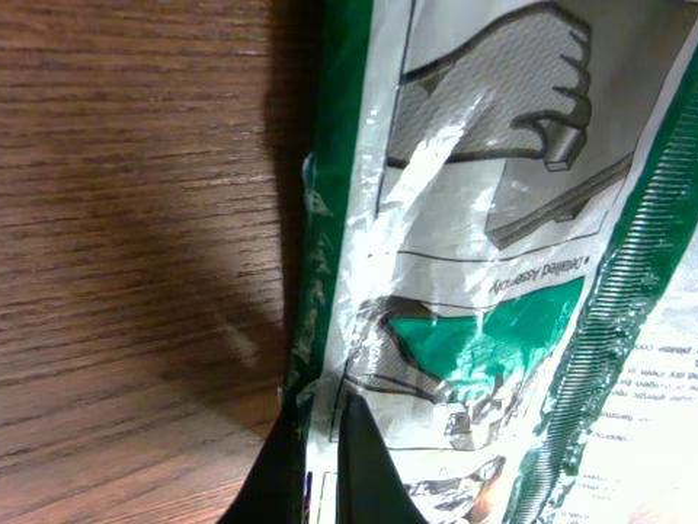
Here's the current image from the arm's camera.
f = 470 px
camera to point (x=215, y=449) longer than camera to point (x=441, y=29)?
Yes.

How long would a straight line from point (x=301, y=414) to point (x=127, y=323) be?
~1.4 inches.

Determine whether point (x=386, y=255) is positioned at a distance of less than 1 inch from the camera.
No.

Please report the distance between the lens and point (x=301, y=414).
~3.5 inches.

Point (x=127, y=323) and point (x=234, y=467): how much farther off is the second one?
~1.0 inches.

